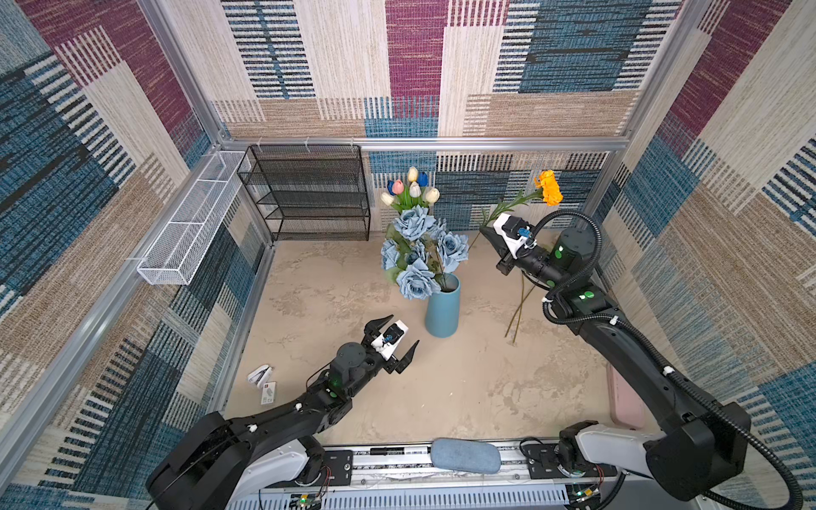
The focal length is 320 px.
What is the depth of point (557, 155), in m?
1.052
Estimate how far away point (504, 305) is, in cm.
104.0
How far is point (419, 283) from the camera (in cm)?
67.6
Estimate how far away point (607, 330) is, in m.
0.513
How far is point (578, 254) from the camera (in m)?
0.527
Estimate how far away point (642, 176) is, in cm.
93.8
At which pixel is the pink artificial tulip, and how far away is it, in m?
(398, 188), 0.932 m
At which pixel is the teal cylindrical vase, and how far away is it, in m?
(443, 308), 0.837 m
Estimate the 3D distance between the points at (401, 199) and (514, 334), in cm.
53.4
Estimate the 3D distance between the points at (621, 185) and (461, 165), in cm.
51.3
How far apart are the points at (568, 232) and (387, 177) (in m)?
0.692
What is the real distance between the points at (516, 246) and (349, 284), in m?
0.628
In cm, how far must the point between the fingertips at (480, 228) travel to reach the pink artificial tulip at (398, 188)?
33.3
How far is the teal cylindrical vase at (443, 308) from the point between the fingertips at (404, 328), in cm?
11.3
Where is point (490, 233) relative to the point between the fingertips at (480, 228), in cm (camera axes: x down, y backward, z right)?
1.3, 3.0, 1.4
